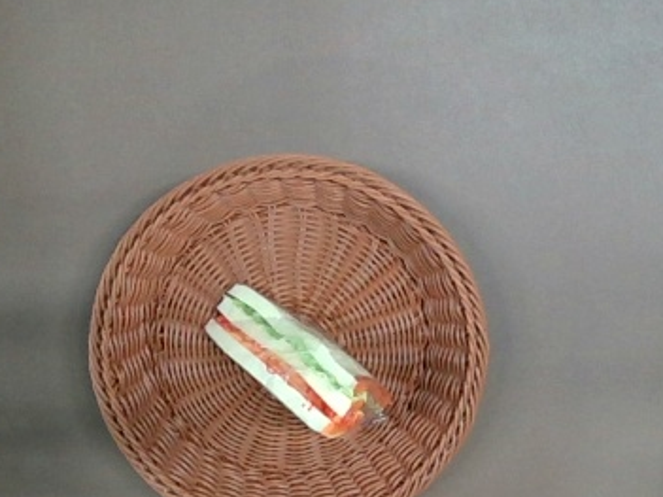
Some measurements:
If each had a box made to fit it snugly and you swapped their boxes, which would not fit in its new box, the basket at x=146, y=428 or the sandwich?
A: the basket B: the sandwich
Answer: A
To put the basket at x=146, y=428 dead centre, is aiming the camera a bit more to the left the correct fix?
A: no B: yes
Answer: B
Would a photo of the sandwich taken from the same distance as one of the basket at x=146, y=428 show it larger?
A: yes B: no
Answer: B
